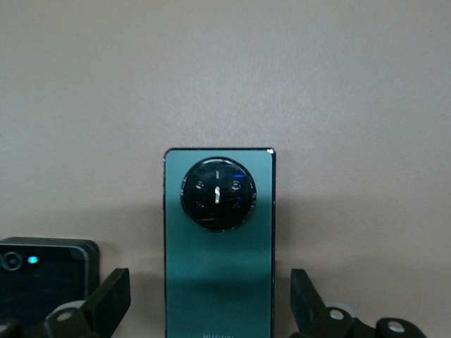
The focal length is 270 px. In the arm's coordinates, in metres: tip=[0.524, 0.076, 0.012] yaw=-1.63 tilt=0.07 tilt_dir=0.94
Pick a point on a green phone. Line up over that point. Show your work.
Green phone: pixel (218, 246)
Where the gripper would land: (211, 272)
Gap right in the image ≈ 0.005 m
Gap up in the image ≈ 0.015 m
Image right, in the arm's axes = (cos(yaw), sin(yaw)) = (cos(-1.63), sin(-1.63)) = (-0.059, -0.998)
Image up, in the arm's axes = (-sin(yaw), cos(yaw)) = (0.998, -0.059)
Move = gap right · image right + gap up · image up = 0.005 · (-0.059, -0.998) + 0.015 · (0.998, -0.059) = (0.015, -0.006) m
Target = tip + move = (0.524, 0.076) + (0.015, -0.006) = (0.539, 0.070) m
Distance to move = √(0.015² + (-0.006)²) = 0.016 m
Lined up before moving (within 0.02 m)? 0.016 < 0.02, so yes
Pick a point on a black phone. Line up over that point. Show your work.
Black phone: pixel (41, 280)
Where the gripper would land: (211, 272)
Gap right in the image ≈ -0.111 m
Gap up in the image ≈ -0.007 m
Image right, in the arm's axes = (cos(yaw), sin(yaw)) = (cos(-1.63), sin(-1.63)) = (-0.059, -0.998)
Image up, in the arm's axes = (-sin(yaw), cos(yaw)) = (0.998, -0.059)
Move = gap right · image right + gap up · image up = -0.111 · (-0.059, -0.998) + (-0.007) · (0.998, -0.059) = (0.000, 0.111) m
Target = tip + move = (0.524, 0.076) + (0.000, 0.111) = (0.524, 0.187) m
Distance to move = √(0.000² + 0.111²) = 0.111 m
Lined up before moving (within 0.02 m)? 0.111 ≥ 0.02, so no
